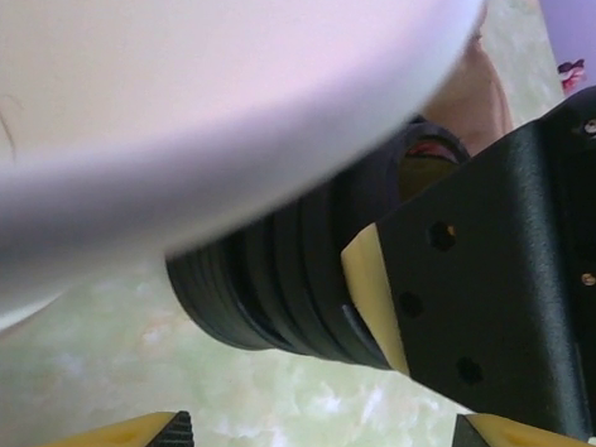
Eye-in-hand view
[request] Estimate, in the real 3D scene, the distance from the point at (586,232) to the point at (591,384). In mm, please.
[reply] approx. 28 millimetres
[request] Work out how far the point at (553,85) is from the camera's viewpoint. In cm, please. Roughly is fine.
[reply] approx. 53 centimetres
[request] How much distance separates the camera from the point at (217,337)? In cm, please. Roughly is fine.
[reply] approx. 22 centimetres
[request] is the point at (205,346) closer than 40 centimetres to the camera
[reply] yes
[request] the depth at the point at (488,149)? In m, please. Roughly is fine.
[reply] approx. 0.08 metres
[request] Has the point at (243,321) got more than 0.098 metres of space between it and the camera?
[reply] yes
